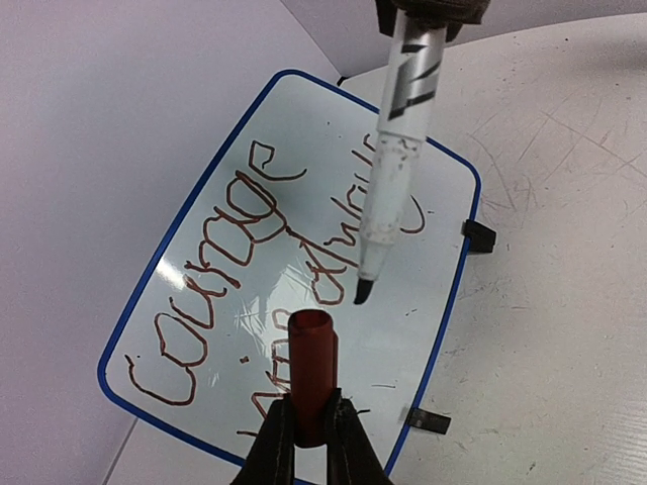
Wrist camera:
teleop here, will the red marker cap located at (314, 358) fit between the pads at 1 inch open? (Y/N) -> Y
